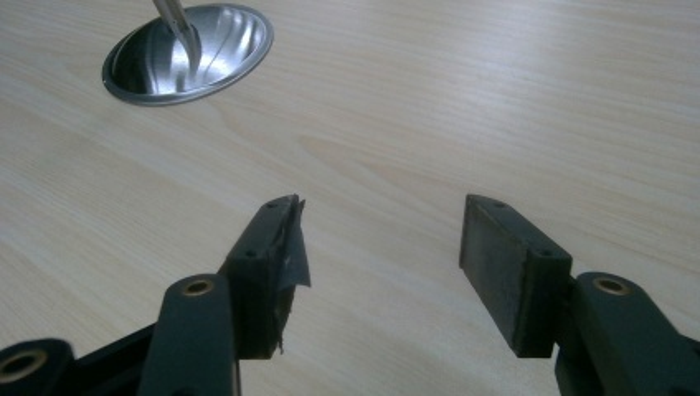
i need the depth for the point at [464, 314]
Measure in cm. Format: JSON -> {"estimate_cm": 16.6}
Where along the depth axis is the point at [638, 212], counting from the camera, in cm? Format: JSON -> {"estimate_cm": 18.5}
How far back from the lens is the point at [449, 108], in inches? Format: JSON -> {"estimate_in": 9.5}
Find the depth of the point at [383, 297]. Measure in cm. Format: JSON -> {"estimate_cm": 17.5}
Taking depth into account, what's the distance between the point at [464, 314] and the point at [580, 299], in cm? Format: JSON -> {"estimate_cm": 10.6}
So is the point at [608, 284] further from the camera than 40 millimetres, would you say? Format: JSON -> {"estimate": true}
